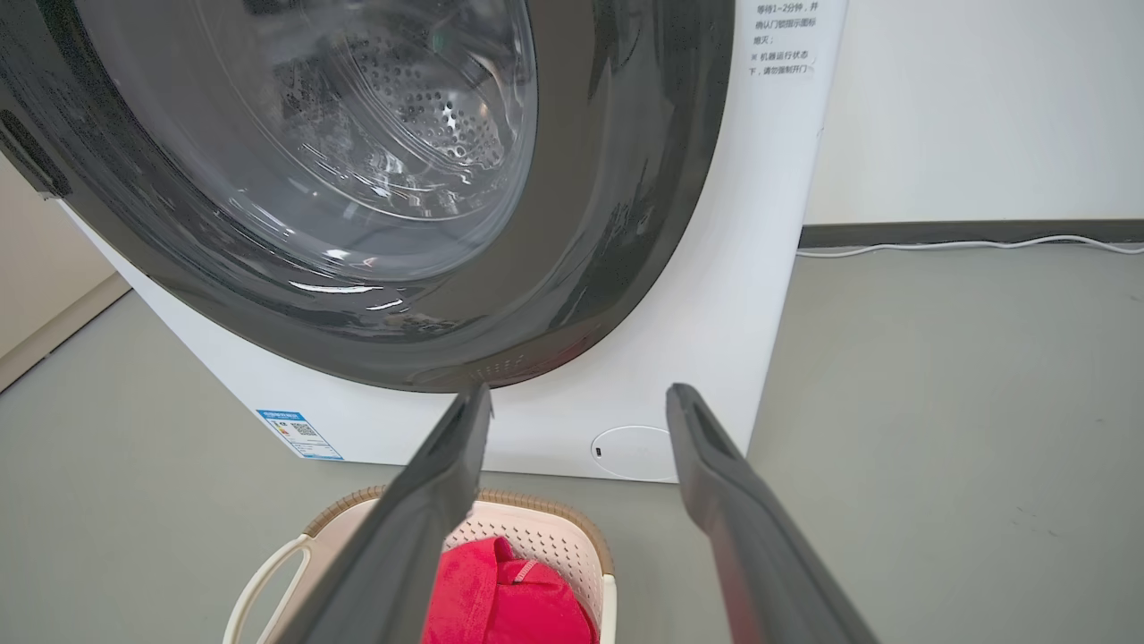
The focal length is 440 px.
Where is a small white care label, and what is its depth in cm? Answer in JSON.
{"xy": [784, 34], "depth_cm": 20.5}
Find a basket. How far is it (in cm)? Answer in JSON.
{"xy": [550, 533], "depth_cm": 40.4}
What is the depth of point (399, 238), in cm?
34.5
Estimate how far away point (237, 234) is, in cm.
34.6
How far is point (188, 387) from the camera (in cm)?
80.3
